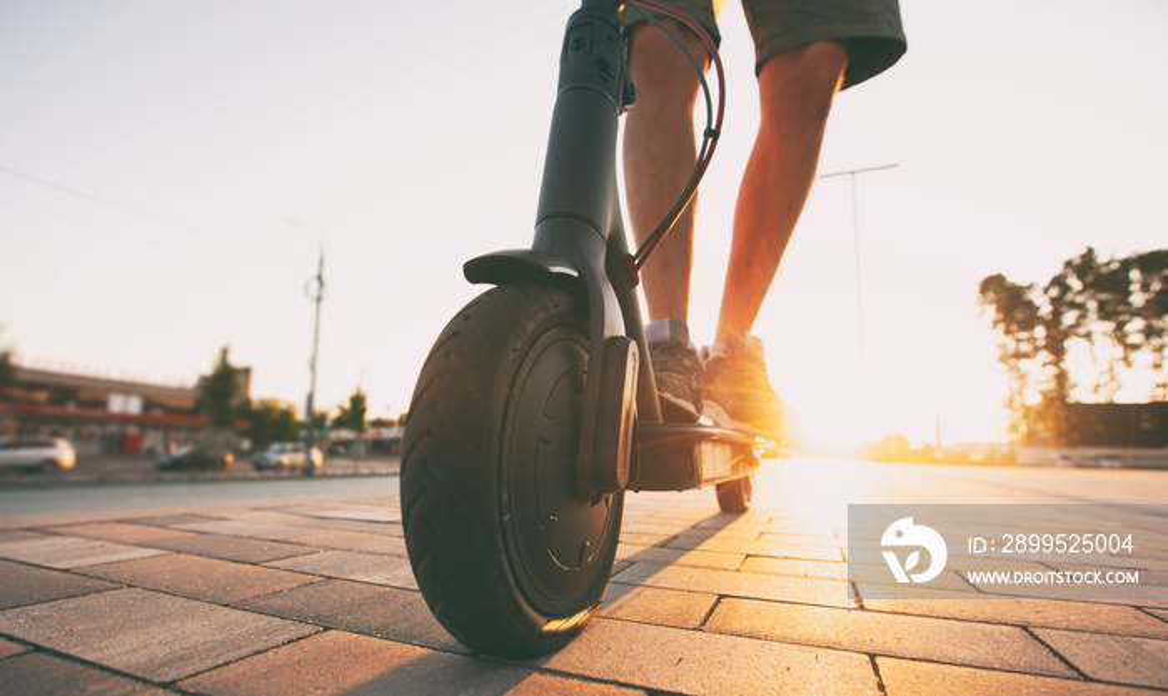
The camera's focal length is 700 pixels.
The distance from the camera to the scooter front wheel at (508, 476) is 39.2 cm.
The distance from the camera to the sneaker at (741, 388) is 83.6 cm.
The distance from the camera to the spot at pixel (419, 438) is 39.2 cm.
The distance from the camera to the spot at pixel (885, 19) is 78.4 cm.
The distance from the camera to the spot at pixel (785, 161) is 82.8 cm.
